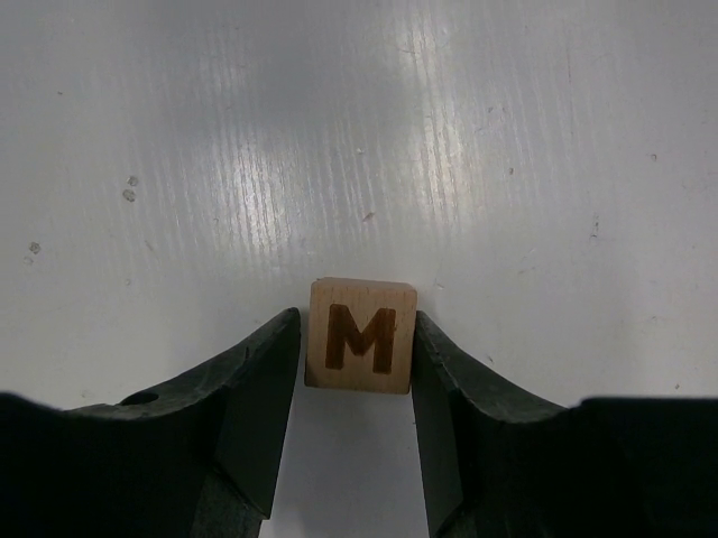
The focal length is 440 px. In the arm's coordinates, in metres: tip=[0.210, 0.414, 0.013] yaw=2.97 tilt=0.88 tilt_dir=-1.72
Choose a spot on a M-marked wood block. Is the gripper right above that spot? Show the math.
M-marked wood block: pixel (361, 334)
Spot straight below the gripper: (352, 321)
Error right in the image ≈ 0.004 m
Error up in the image ≈ 0.000 m
Image right, in the arm's axes = (cos(yaw), sin(yaw)) = (cos(2.97), sin(2.97)) = (-0.985, 0.171)
Image up, in the arm's axes = (-sin(yaw), cos(yaw)) = (-0.171, -0.985)
Move = error right * image right + error up * image up = 0.004 * (-0.985, 0.171) + 0.000 * (-0.171, -0.985) = (-0.004, 0.001) m
New position = tip + move = (0.210, 0.414) + (-0.004, 0.001) = (0.206, 0.415) m
Distance to move = sqrt((-0.004)^2 + 0.001^2) = 0.004 m
Lined up (within 0.02 m)? 0.004 < 0.02, so yes
